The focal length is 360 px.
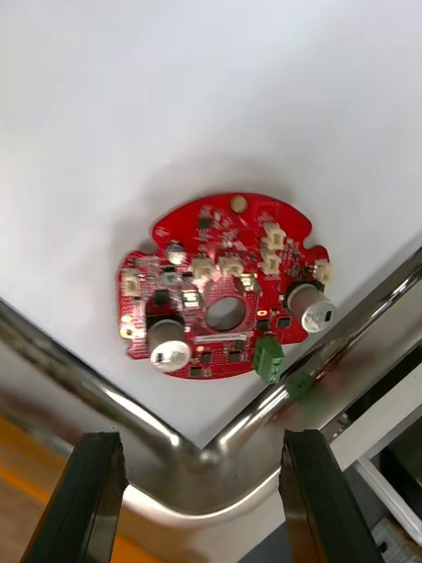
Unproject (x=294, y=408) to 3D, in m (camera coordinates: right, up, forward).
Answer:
(0.041, -0.063, 0.180)

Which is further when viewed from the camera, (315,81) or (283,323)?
(283,323)

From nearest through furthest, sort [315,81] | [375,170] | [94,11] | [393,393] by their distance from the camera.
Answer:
[94,11]
[315,81]
[375,170]
[393,393]

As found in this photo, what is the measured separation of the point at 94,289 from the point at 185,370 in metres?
0.06

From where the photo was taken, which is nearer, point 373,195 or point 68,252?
point 68,252

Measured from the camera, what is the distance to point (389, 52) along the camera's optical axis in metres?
0.15

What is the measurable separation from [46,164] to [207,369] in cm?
11.1

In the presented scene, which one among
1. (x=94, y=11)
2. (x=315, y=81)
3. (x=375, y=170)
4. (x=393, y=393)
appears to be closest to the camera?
(x=94, y=11)

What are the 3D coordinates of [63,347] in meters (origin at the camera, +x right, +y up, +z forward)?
(-0.063, -0.029, 0.154)

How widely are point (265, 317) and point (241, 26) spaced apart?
11.7cm

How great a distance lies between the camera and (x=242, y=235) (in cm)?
14.2

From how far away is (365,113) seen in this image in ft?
0.50

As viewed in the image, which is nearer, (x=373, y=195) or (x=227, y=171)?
(x=227, y=171)

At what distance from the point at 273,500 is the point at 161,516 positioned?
0.289ft

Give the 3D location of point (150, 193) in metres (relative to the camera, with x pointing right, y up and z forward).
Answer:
(-0.024, 0.035, 0.141)

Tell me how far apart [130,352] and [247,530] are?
5.90 inches

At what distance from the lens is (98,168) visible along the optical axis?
0.13m

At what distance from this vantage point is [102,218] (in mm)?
140

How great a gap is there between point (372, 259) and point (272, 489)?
12.1 centimetres

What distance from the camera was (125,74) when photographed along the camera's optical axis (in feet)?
0.41

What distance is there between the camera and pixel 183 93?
0.434 feet

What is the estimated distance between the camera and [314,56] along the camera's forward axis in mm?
140

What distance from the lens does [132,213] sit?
0.465 feet
